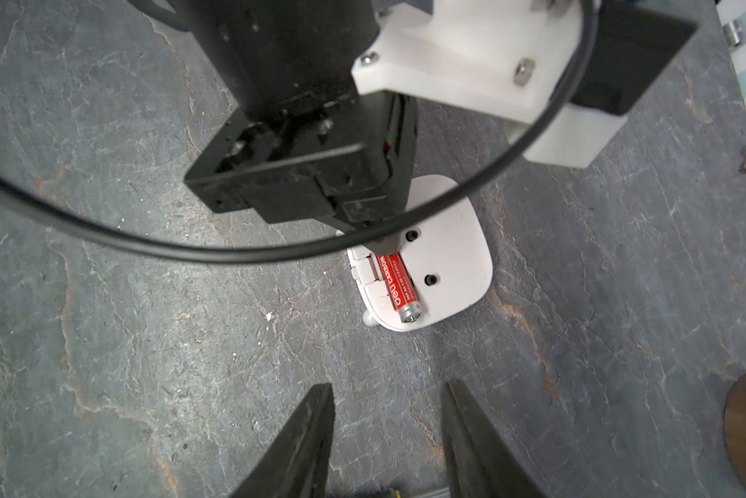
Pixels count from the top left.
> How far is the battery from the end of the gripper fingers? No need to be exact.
The fingertips are 10 cm from the battery.
